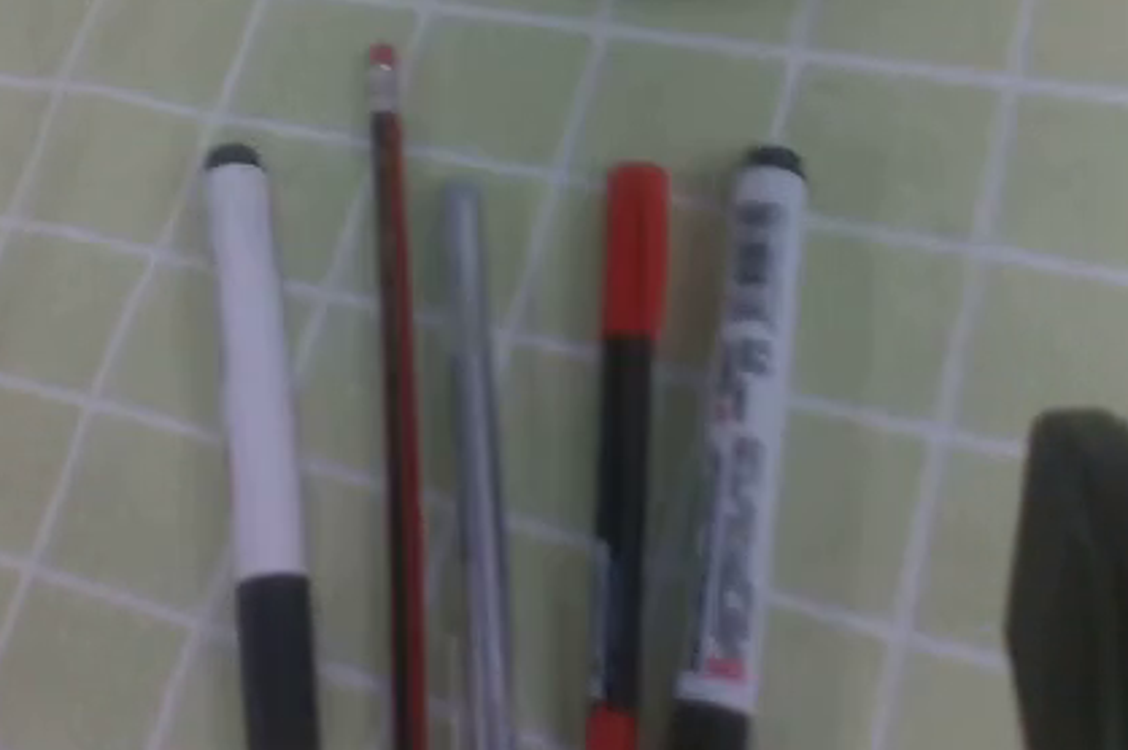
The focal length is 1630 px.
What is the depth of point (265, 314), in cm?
37.8
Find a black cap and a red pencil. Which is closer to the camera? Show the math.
Black cap: pixel (276, 624), depth ≈ 33.7 cm
Red pencil: pixel (384, 63), depth ≈ 40.7 cm
Comparison: 33.7 < 40.7
Answer: black cap
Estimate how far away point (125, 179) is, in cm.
42.3
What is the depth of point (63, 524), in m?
0.383
